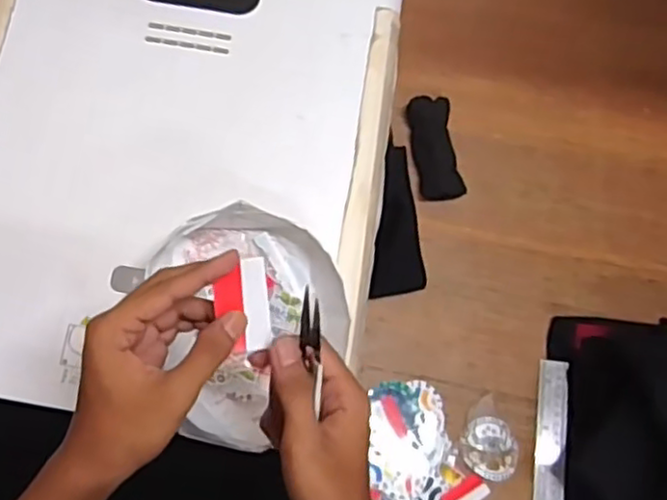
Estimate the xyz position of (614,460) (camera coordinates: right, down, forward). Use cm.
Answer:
(26.1, 20.7, 71.3)

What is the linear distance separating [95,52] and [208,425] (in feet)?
1.22

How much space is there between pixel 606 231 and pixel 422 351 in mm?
269

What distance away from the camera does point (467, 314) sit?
80.1cm

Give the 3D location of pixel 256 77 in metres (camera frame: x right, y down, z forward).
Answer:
(-0.079, -0.167, 0.640)

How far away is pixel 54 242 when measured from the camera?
0.58 metres

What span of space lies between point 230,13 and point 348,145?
17.9cm

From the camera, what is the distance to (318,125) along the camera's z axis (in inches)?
25.17

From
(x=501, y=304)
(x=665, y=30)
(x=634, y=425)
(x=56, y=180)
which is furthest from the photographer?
(x=665, y=30)

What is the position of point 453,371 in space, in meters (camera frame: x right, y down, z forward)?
(0.124, 0.137, 0.784)

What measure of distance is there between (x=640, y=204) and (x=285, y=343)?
617 millimetres

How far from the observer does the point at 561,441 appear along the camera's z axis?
30.33 inches

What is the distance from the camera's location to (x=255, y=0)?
0.66 meters

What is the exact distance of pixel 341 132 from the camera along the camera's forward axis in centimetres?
64.1

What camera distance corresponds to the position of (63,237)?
23.20 inches

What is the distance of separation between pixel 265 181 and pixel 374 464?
1.085 feet

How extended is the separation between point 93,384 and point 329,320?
0.774 ft

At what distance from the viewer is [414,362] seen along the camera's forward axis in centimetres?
77.8

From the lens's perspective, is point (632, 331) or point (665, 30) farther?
point (665, 30)

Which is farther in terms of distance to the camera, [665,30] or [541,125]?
[665,30]

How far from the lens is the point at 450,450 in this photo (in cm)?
75.3

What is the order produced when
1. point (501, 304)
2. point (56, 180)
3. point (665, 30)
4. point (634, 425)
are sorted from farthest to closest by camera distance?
point (665, 30), point (501, 304), point (634, 425), point (56, 180)

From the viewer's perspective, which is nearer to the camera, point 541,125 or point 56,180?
point 56,180
